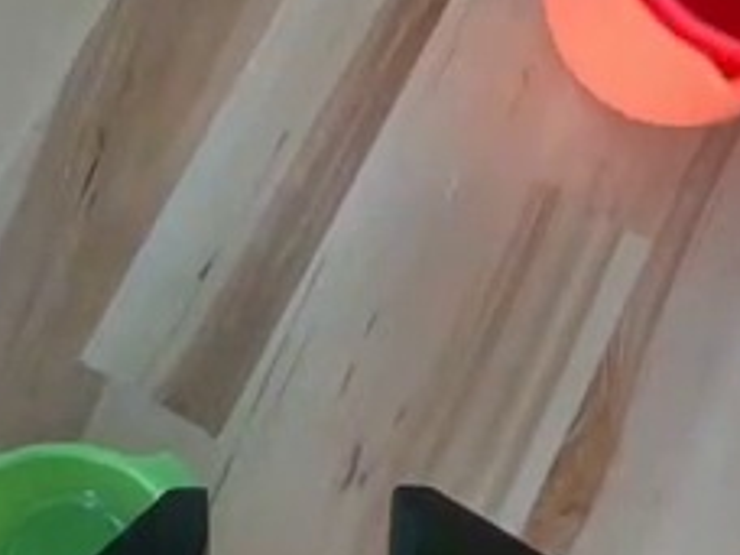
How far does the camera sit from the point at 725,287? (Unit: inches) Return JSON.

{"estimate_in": 13}

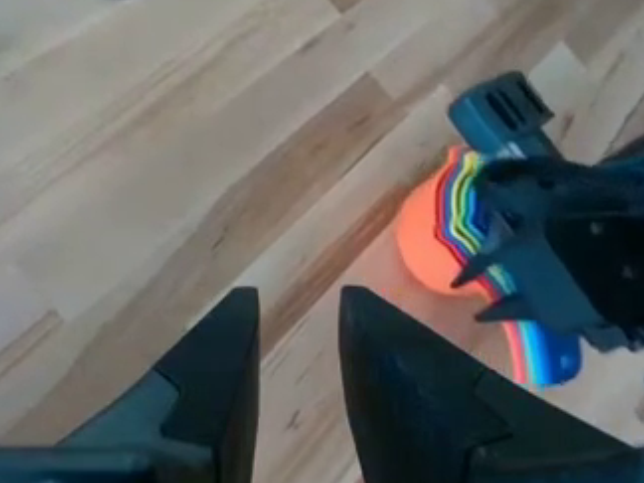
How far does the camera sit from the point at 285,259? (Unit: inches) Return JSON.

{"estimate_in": 16}

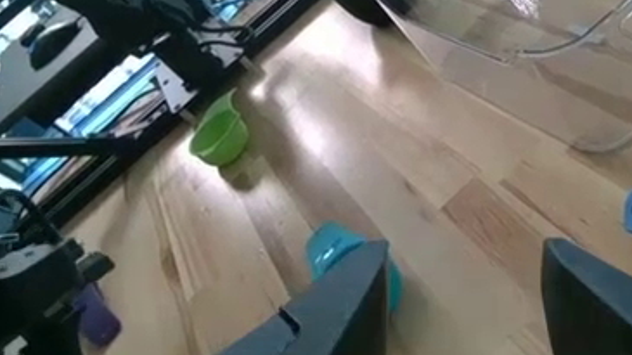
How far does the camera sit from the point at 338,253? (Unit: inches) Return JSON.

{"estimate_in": 16}

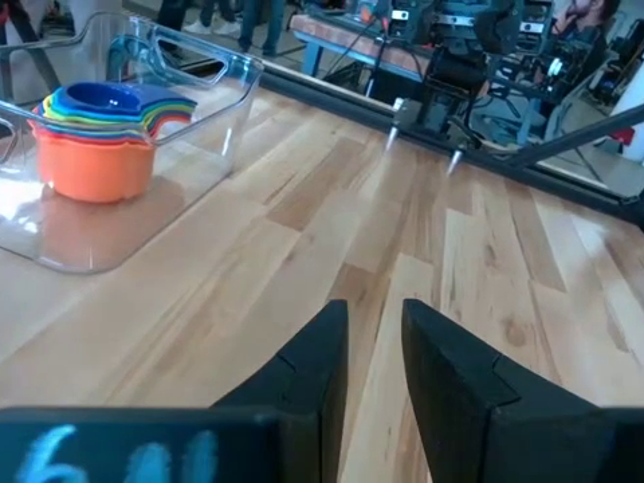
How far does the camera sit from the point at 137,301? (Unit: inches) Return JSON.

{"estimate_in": 11}

